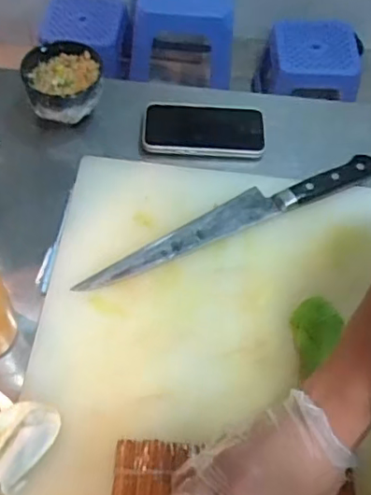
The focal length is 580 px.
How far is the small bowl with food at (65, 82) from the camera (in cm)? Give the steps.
Edges: (60, 40), (60, 123)
Physical span ≈ 10.4 cm
Apparent span = 123 - 40 = 83 px
Depth = focal length * physical span / apparent span = 580 * 10.4 / 83 = 72.7 cm
